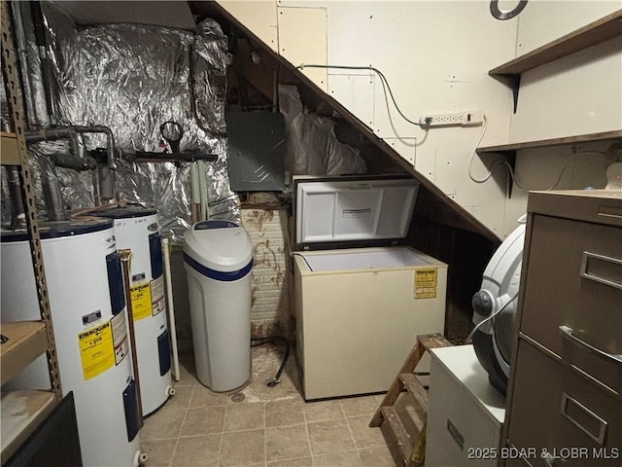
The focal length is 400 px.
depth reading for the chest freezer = 2.34m
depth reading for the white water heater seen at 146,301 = 2.23m
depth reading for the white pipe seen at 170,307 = 2.56m
